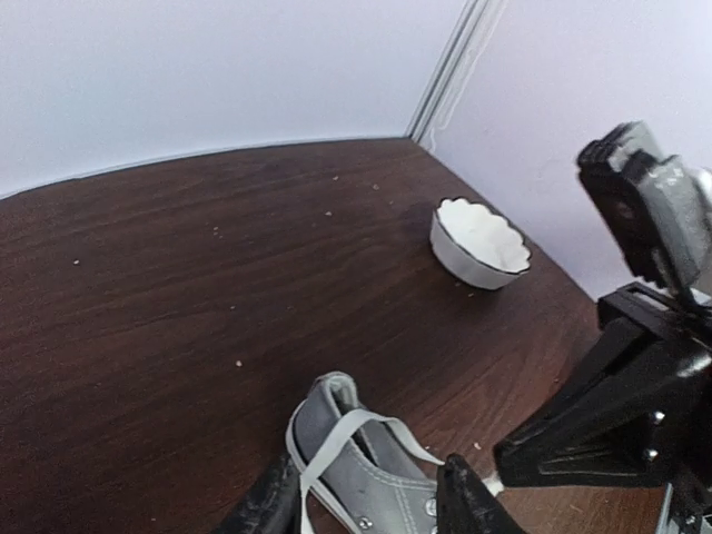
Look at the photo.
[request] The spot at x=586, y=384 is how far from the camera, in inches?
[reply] 4.8 inches
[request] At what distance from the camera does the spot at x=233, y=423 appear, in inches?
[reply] 9.2 inches
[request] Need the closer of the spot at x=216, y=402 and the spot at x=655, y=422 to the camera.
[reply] the spot at x=655, y=422
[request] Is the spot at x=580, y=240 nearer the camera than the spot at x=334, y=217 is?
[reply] no
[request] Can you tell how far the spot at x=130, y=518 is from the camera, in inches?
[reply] 6.4 inches
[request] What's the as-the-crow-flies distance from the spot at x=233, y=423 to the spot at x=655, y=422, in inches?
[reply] 9.6 inches
